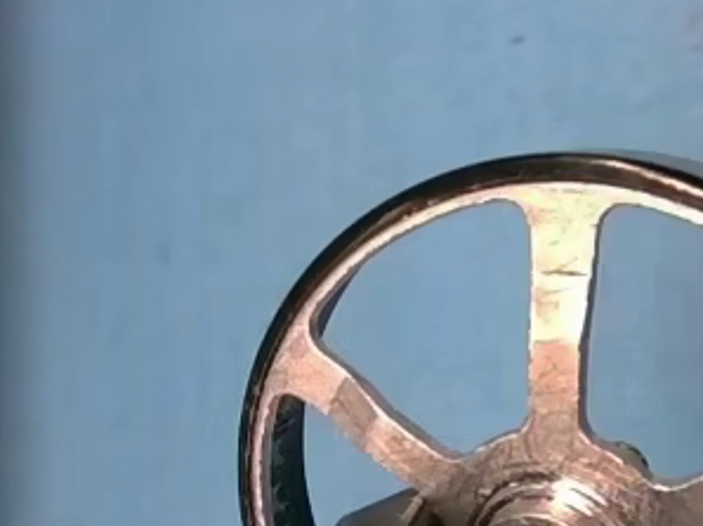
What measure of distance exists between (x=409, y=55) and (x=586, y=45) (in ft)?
0.210

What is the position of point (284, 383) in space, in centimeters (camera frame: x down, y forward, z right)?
(1.4, 10.9, -0.8)

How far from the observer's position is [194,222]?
367 mm

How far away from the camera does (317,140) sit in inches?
13.10

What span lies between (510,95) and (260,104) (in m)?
0.105

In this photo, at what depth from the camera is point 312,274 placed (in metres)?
0.108

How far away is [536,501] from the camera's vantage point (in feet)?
0.309

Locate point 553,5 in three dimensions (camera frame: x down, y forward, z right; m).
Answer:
(-0.076, 0.279, 0.060)

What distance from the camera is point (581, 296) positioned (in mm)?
94

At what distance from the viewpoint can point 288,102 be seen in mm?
344

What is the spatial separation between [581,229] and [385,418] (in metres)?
0.031

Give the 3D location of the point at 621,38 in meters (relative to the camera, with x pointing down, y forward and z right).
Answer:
(-0.063, 0.263, 0.076)

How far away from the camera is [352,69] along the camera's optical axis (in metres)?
0.327

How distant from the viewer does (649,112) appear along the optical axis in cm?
25.4

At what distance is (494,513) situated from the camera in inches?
3.83
